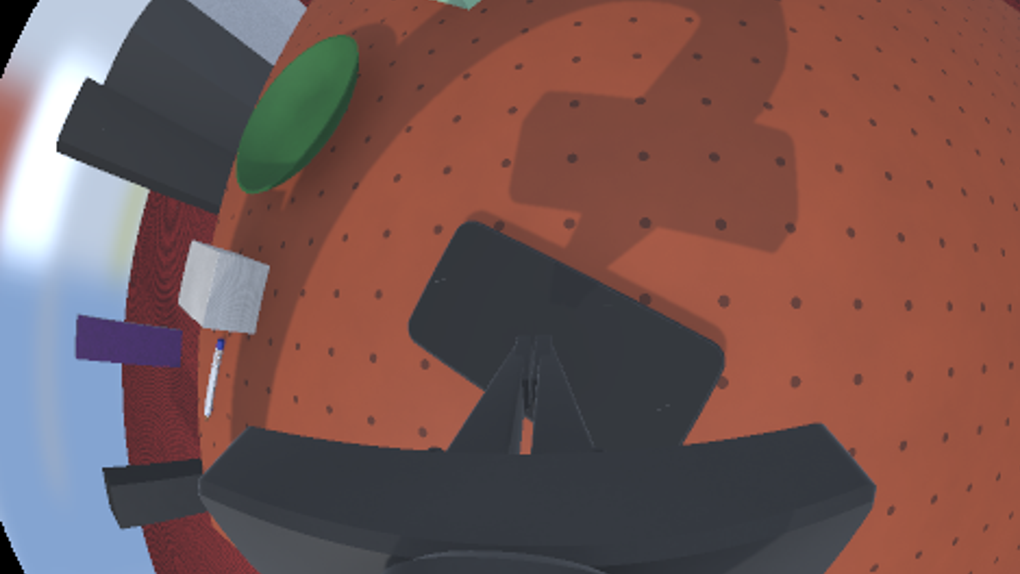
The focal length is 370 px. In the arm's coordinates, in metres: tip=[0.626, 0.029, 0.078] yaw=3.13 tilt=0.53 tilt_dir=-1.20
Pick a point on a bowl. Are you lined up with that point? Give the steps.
Bowl: at (296, 114)
Where the gripper would land: (550, 350)
Error right in the image ≈ -0.250 m
Error up in the image ≈ 0.222 m
Image right, in the arm's axes = (cos(yaw), sin(yaw)) = (cos(3.13), sin(3.13)) = (-1.000, 0.012)
Image up, in the arm's axes = (-sin(yaw), cos(yaw)) = (-0.012, -1.000)
Move = error right * image right + error up * image up = -0.250 * (-1.000, 0.012) + 0.222 * (-0.012, -1.000) = (0.247, -0.225) m
Goal = tip + move = (0.626, 0.029) + (0.247, -0.225) = (0.873, -0.196) m
Length of the move = sqrt(0.247^2 + (-0.225)^2) = 0.334 m
Lined up (within 0.02 m)? 0.334 >= 0.02, so no
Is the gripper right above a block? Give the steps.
Block: at (222, 288)
Where the gripper would land: (550, 350)
Error right in the image ≈ -0.249 m
Error up in the image ≈ 0.044 m
Image right, in the arm's axes = (cos(yaw), sin(yaw)) = (cos(3.13), sin(3.13)) = (-1.000, 0.012)
Image up, in the arm's axes = (-sin(yaw), cos(yaw)) = (-0.012, -1.000)
Move = error right * image right + error up * image up = -0.249 * (-1.000, 0.012) + 0.044 * (-0.012, -1.000) = (0.248, -0.047) m
Goal = tip + move = (0.626, 0.029) + (0.248, -0.047) = (0.874, -0.018) m
Length of the move = sqrt(0.248^2 + (-0.047)^2) = 0.252 m
Lined up (within 0.02 m)? 0.252 >= 0.02, so no
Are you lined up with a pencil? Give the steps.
Pencil: at (214, 377)
Where the gripper would land: (550, 350)
Error right in the image ≈ -0.337 m
Error up in the image ≈ -0.030 m
Image right, in the arm's axes = (cos(yaw), sin(yaw)) = (cos(3.13), sin(3.13)) = (-1.000, 0.012)
Image up, in the arm's axes = (-sin(yaw), cos(yaw)) = (-0.012, -1.000)
Move = error right * image right + error up * image up = -0.337 * (-1.000, 0.012) + (-0.030) * (-0.012, -1.000) = (0.337, 0.026) m
Goal = tip + move = (0.626, 0.029) + (0.337, 0.026) = (0.963, 0.055) m
Length of the move = sqrt(0.337^2 + 0.026^2) = 0.338 m
Lined up (within 0.02 m)? 0.338 >= 0.02, so no
